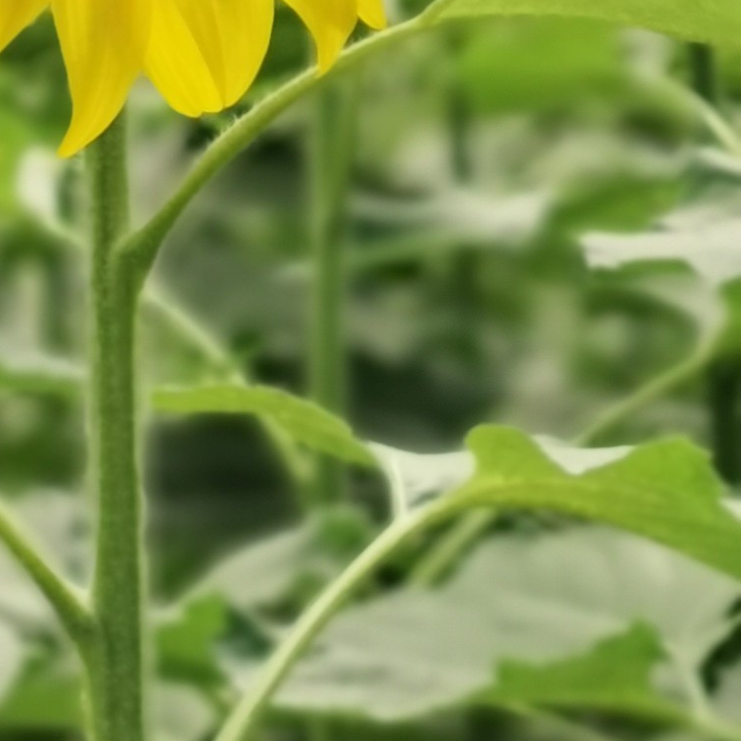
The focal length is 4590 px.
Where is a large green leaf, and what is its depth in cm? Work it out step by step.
Location: (519, 625)
Edges: (291, 680), (730, 590)
Apparent size = sqrt((730 - 291)^2 + (680 - 590)^2) = 448 px
Real size: about 10.4 cm
Distance from the camera = focal length * real size / apparent size = 4590 * 10.4 / 448 = 106.6 cm
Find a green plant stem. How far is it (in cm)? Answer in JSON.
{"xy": [123, 692], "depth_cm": 86.4}
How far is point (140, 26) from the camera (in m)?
0.851
